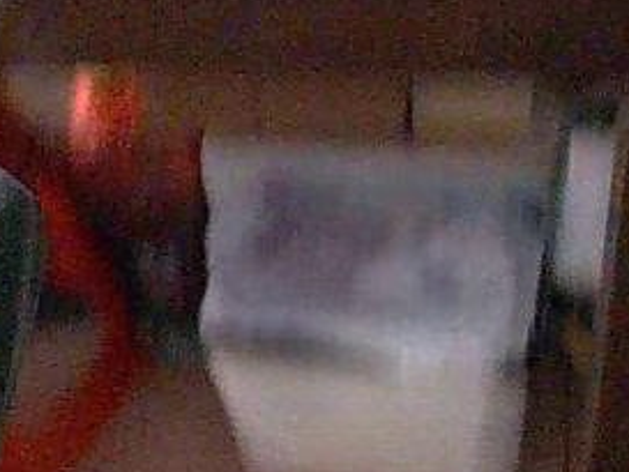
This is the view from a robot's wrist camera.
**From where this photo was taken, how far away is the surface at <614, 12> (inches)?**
15.5 inches

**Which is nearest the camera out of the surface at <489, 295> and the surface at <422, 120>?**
The surface at <489, 295>

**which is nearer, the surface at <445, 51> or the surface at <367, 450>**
The surface at <445, 51>

